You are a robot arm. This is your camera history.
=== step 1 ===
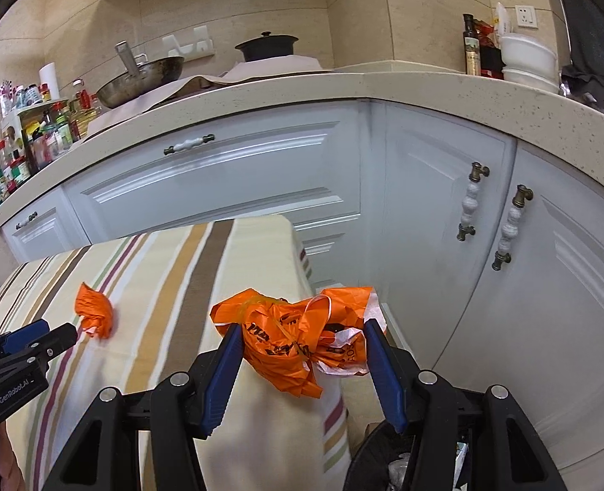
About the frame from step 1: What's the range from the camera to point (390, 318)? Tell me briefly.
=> 0.700 metres or so.
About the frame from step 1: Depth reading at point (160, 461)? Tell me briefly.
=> 0.037 metres.
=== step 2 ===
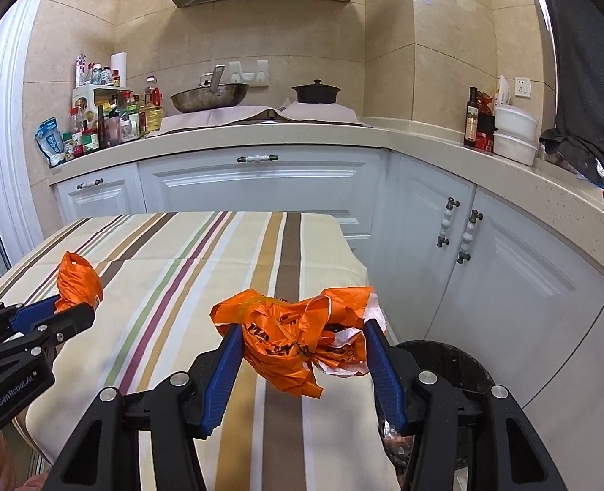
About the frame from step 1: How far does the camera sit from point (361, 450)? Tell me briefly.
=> Point (361, 450) sits about 0.215 metres away.
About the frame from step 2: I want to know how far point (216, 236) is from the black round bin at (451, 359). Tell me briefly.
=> approx 0.504 metres
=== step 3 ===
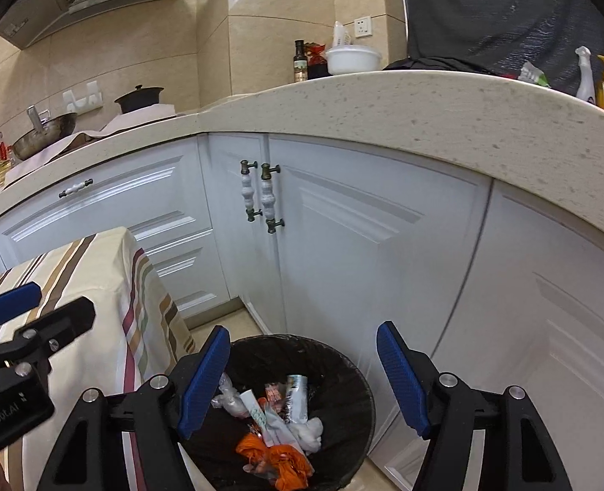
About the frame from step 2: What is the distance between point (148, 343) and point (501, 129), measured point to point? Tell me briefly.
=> ~1.061 metres
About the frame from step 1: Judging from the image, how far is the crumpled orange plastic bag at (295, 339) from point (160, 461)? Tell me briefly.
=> Roughly 0.071 metres in a straight line.
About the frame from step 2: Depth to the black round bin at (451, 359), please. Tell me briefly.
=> I'd estimate 0.409 metres.
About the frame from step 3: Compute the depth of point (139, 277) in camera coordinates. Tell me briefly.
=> About 0.370 metres.
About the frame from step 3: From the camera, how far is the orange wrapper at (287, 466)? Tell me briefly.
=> Roughly 0.234 metres.
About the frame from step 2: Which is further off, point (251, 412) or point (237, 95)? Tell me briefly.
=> Point (237, 95) is further.
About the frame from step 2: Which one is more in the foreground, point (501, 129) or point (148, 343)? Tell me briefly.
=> I'd say point (148, 343).
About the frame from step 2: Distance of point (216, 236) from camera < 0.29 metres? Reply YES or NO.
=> NO
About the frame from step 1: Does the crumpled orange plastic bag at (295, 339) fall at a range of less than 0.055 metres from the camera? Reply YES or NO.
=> NO
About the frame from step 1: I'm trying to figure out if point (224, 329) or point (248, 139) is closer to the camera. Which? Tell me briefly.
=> Point (224, 329) is closer to the camera.
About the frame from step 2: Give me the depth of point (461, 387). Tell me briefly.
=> Estimated at 0.383 metres.
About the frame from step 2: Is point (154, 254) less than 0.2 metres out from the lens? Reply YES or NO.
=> NO
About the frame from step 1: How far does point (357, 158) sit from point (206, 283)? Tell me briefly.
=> Around 0.498 metres, point to point.
